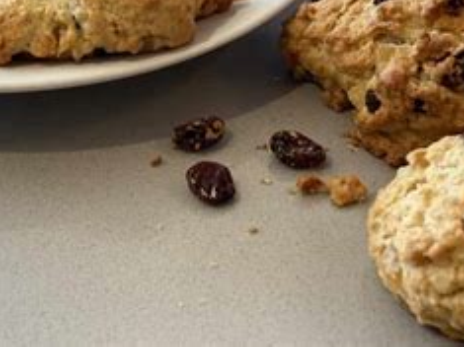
Q1. In the real world, how wide is the raisin at pixel (297, 150)?
A1. roughly 0.008 m

Q2. I need the length of the raisin at pixel (297, 150).
A2. roughly 0.013 m

Q3. From this vantage point, how far off is the raisin at pixel (297, 150)?
A3. roughly 0.408 m

